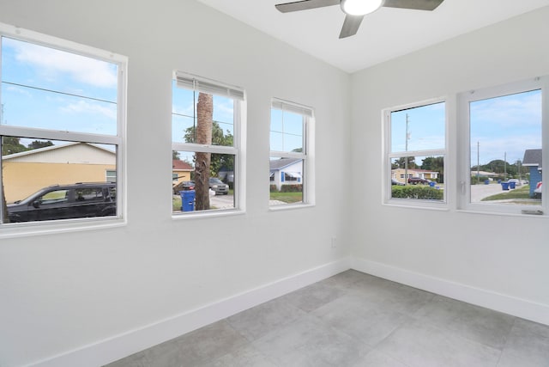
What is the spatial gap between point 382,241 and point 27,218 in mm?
3477

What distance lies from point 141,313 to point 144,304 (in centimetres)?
6

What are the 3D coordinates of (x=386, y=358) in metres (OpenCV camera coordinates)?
(0.79, 1.23, 1.82)

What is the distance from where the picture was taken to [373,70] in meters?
3.43

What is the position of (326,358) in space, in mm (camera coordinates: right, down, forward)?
(366, 1234, 1821)

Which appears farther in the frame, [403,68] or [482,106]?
[403,68]

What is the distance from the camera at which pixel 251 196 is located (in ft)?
8.41

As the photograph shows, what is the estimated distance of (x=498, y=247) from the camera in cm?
249

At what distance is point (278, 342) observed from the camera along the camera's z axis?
2.00m

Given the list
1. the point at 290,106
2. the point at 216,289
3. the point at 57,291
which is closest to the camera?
the point at 57,291

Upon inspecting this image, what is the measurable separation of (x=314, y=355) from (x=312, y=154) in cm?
209

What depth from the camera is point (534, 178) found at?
93.8 inches

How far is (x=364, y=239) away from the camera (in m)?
3.55

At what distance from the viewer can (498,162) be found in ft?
8.46

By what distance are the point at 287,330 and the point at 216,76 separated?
227 cm

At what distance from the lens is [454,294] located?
2.74 m

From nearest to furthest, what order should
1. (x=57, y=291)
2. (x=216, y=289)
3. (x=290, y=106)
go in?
(x=57, y=291) → (x=216, y=289) → (x=290, y=106)

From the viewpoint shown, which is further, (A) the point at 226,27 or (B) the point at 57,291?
(A) the point at 226,27

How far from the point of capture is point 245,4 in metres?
2.22

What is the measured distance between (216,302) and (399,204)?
2456 millimetres

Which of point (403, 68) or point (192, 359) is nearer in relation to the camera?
point (192, 359)

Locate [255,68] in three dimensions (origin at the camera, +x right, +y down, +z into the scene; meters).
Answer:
(-0.19, -1.15, 2.58)

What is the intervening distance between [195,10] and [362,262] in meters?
3.44
